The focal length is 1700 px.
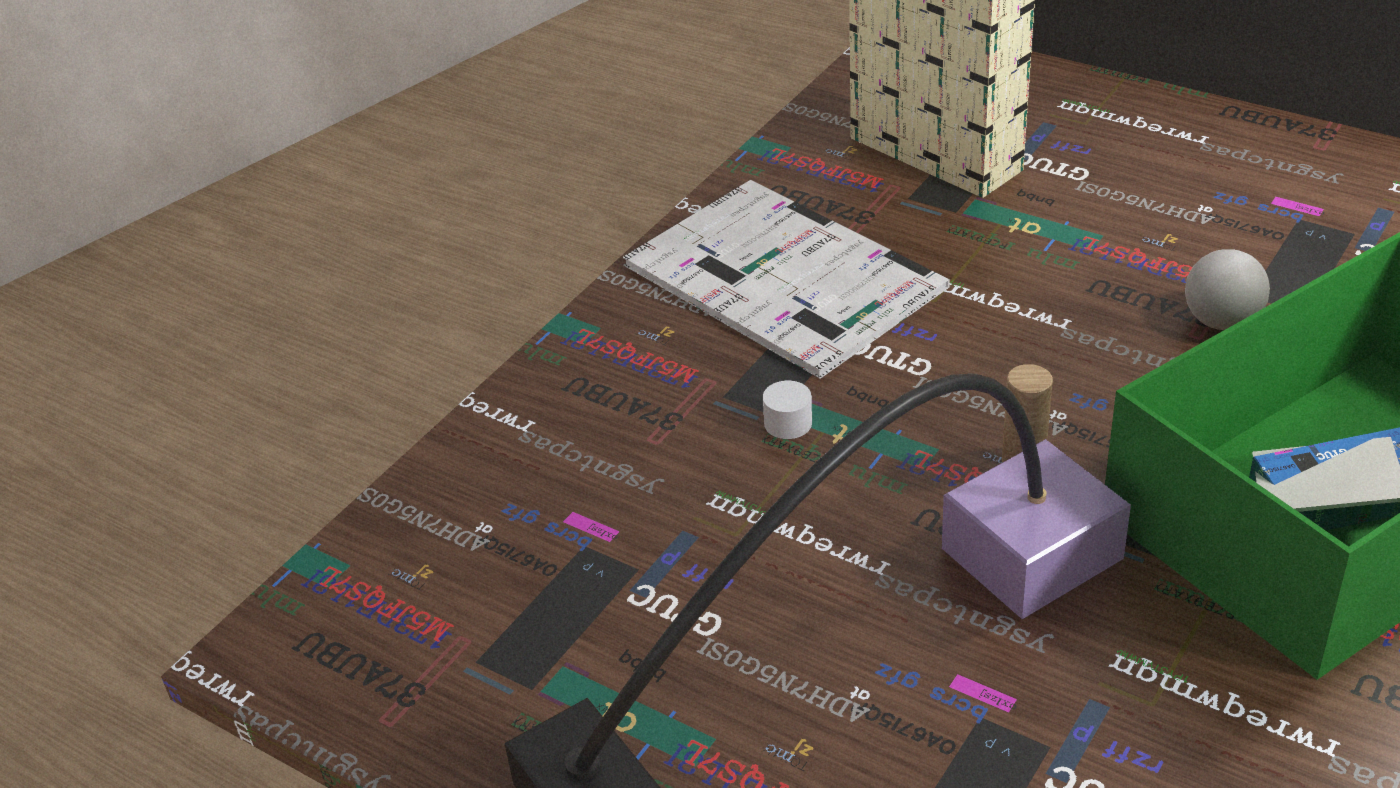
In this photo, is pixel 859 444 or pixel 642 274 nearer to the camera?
pixel 859 444

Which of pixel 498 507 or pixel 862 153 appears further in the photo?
pixel 862 153

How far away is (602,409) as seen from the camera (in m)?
1.391

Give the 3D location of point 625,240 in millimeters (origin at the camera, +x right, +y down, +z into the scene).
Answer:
(-137, -283, 3138)

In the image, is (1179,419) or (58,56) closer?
(1179,419)

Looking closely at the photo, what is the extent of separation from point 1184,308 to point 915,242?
9.66 inches

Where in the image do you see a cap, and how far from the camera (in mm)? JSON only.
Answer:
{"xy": [787, 409], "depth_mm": 1332}

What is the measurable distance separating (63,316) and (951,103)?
205.7 cm

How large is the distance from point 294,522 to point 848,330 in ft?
4.682

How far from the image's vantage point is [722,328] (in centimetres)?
146.2

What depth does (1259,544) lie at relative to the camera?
44.23 inches

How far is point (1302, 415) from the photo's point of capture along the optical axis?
1.325 meters

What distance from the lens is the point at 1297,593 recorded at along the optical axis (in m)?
1.112

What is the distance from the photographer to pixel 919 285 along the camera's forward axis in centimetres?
147.4

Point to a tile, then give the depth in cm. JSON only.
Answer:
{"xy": [1342, 479], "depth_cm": 119.6}

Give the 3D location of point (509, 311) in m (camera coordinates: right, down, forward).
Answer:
(-0.335, -0.145, 2.996)

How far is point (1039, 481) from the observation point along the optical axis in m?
1.177

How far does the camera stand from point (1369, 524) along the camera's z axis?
1.232 meters

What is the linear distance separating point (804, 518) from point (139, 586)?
1567 mm
